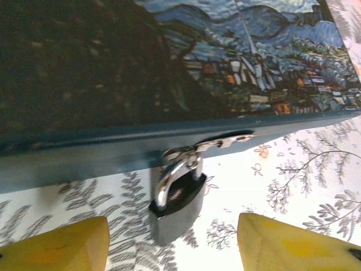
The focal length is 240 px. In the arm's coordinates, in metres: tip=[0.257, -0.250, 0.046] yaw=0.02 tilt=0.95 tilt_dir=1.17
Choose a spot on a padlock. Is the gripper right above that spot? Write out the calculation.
Padlock: at (178, 203)
Going straight down, the gripper lands at: (161, 227)
Gap right in the picture ≈ 0.004 m
Gap up in the picture ≈ 0.009 m
Picture right, in the arm's axes = (cos(yaw), sin(yaw)) = (cos(0.02), sin(0.02)) = (1.000, 0.020)
Picture up, in the arm's axes = (-sin(yaw), cos(yaw)) = (-0.020, 1.000)
Move = gap right × picture right + gap up × picture up = 0.004 × (1.000, 0.020) + 0.009 × (-0.020, 1.000) = (0.004, 0.009) m
Target = tip + move = (0.257, -0.250) + (0.004, 0.009) = (0.261, -0.241) m
Length of the move = √(0.004² + 0.009²) = 0.010 m
Lined up (within 0.02 m)? 0.010 < 0.02, so yes
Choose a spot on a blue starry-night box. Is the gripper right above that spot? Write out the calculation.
Blue starry-night box: at (154, 60)
Going straight down, the gripper lands at: (161, 227)
Gap right in the picture ≈ -0.029 m
Gap up in the picture ≈ 0.036 m
Picture right, in the arm's axes = (cos(yaw), sin(yaw)) = (cos(0.02), sin(0.02)) = (1.000, 0.020)
Picture up, in the arm's axes = (-sin(yaw), cos(yaw)) = (-0.020, 1.000)
Move = gap right × picture right + gap up × picture up = -0.029 × (1.000, 0.020) + 0.036 × (-0.020, 1.000) = (-0.030, 0.035) m
Target = tip + move = (0.257, -0.250) + (-0.030, 0.035) = (0.227, -0.215) m
Length of the move = √((-0.030)² + 0.035²) = 0.046 m
Lined up (within 0.02 m)? 0.046 ≥ 0.02, so no
